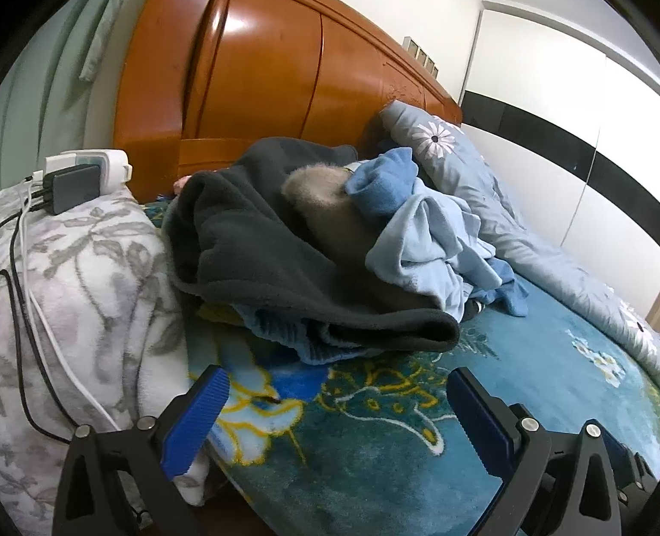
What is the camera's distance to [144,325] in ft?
0.423

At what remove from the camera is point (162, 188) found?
40.5 centimetres

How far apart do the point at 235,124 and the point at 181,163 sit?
13.8 centimetres

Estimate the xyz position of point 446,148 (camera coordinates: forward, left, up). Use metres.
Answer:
(0.634, -0.329, 0.348)

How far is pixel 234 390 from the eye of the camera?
15.1cm

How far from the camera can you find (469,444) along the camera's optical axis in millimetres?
142

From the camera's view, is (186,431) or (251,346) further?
(251,346)

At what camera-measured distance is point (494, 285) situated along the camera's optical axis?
28.9 cm

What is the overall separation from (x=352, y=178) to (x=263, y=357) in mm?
145

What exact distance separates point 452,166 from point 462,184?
0.058m

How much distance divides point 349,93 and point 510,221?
2.182ft

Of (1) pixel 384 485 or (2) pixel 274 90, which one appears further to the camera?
(2) pixel 274 90

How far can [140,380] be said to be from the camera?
0.117 meters

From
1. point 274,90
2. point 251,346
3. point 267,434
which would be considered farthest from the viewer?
point 274,90

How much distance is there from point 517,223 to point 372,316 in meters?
0.983

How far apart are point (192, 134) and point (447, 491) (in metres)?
0.606

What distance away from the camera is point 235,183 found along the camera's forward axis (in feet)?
0.480

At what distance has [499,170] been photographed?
1.443 metres

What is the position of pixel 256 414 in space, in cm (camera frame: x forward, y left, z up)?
(14.1, 4.7, -9.1)

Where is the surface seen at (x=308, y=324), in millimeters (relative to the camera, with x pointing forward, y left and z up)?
(162, 13, -35)

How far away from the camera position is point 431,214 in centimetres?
16.8

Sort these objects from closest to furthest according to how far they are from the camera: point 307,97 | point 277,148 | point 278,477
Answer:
point 278,477, point 277,148, point 307,97

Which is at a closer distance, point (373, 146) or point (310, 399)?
point (310, 399)
